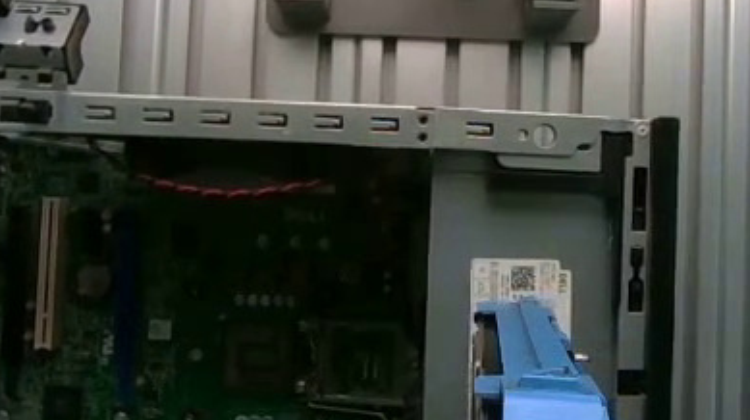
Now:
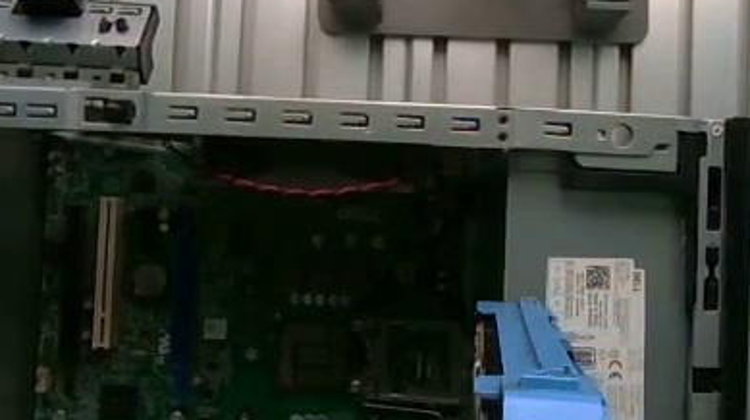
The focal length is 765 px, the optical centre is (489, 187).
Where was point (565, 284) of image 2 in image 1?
[490, 285]
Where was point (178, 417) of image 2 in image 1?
[122, 418]
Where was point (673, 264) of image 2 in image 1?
[600, 265]
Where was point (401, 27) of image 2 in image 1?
[350, 27]
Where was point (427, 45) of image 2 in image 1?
[376, 44]
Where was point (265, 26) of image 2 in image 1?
[213, 25]
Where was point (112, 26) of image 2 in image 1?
[39, 25]
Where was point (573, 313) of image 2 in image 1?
hidden
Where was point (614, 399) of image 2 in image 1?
hidden
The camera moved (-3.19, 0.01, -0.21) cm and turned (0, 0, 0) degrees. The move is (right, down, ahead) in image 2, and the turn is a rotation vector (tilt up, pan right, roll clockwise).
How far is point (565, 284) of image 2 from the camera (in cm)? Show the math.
Same point in image 1: (490, 285)
Lens distortion: small
Without the rotation = (490, 285) rotated by (0, 0, 0) degrees = (490, 285)
Shift in x = 490 − 565 = -75 px
Pixels from centre = 490 − 489 = 1 px
Depth = (focal length × move right − pixels from centre × move ahead) ÷ shift = (765 × (-3.19) − 1 × (-0.21)) ÷ (-75) = (-2440.35 − (-0.21)) ÷ (-75) = -2440.14 ÷ (-75) = 32.5 cm
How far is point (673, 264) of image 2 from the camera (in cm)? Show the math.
Same point in image 1: (600, 265)
Lens distortion: small
Without the rotation = (600, 265) rotated by (0, 0, 0) degrees = (600, 265)
Shift in x = 600 − 673 = -73 px
Pixels from centre = 600 − 489 = 111 px
Depth = (focal length × move right − pixels from centre × move ahead) ÷ shift = (765 × (-3.19) − 111 × (-0.21)) ÷ (-73) = (-2440.35 − (-23.31)) ÷ (-73) = -2417.04 ÷ (-73) = 33.1 cm
